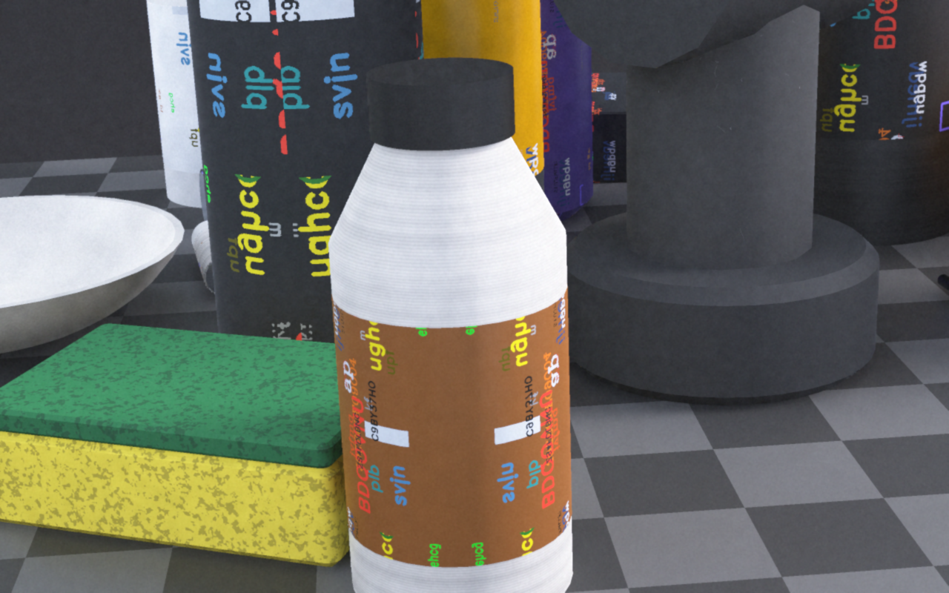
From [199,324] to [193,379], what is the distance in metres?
0.135

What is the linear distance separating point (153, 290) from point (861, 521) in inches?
11.15

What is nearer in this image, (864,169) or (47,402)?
(47,402)

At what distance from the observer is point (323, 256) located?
1.432 feet

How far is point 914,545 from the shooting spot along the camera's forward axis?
14.15 inches

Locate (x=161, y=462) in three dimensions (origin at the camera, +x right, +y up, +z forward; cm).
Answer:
(-7.3, -3.9, 36.4)

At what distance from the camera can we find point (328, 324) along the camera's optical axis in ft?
1.453

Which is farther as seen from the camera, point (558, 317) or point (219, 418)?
point (219, 418)

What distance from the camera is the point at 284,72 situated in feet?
1.377

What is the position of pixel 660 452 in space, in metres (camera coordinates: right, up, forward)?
(0.049, -0.041, 0.412)

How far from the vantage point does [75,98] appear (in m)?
1.079

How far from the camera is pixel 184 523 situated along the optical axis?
36.7 centimetres

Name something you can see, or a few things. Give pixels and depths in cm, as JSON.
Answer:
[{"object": "bottle", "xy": [452, 344], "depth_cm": 31.1}]

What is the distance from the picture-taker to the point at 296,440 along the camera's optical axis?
1.152 ft

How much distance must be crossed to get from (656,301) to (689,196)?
0.032 meters

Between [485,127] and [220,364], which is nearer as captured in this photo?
[485,127]

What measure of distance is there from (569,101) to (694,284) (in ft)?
0.605

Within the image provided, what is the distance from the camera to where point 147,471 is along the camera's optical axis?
1.200ft
